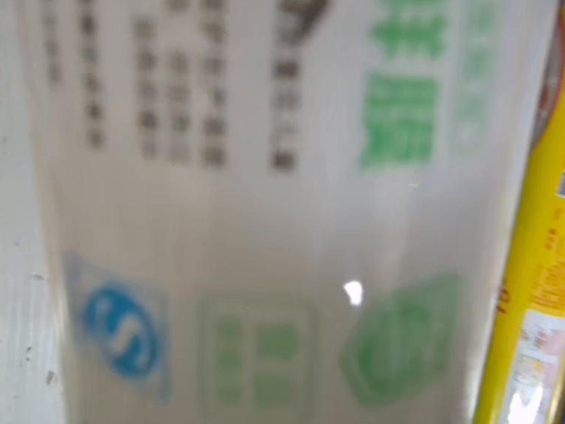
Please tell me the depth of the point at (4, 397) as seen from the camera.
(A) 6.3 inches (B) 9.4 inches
(B) 9.4 inches
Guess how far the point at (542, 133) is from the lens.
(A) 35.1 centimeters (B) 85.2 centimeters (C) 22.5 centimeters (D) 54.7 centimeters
(C) 22.5 centimeters
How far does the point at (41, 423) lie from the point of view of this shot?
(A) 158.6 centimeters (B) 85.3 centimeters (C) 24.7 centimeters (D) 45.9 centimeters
(C) 24.7 centimeters
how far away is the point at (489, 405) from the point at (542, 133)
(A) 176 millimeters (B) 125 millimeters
(B) 125 millimeters
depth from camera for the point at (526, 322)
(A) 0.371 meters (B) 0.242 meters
(B) 0.242 meters
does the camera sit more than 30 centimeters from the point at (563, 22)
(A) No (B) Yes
(A) No
